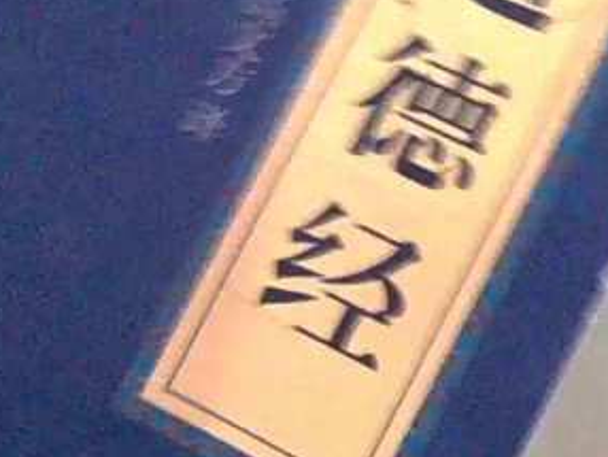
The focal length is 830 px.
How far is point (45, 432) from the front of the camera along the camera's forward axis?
0.099 meters

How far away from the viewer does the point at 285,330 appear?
0.098 metres

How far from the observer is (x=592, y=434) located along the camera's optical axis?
0.099 meters

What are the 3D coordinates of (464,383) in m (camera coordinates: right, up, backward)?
(0.019, -0.018, -0.095)

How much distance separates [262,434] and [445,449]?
2.1 centimetres

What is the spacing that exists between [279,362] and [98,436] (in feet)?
0.074

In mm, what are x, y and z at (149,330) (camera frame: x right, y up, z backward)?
(-18, -12, -99)

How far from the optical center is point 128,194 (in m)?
0.102

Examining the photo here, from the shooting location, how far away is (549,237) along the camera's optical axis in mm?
96

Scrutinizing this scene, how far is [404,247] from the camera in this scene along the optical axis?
0.098 metres

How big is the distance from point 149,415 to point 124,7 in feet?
0.158

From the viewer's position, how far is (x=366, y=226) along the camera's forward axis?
3.88 inches

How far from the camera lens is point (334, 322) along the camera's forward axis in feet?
0.319

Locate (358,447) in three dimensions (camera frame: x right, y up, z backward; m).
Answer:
(0.006, -0.025, -0.095)

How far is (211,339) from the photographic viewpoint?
0.323 feet

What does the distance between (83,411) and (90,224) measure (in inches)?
0.86
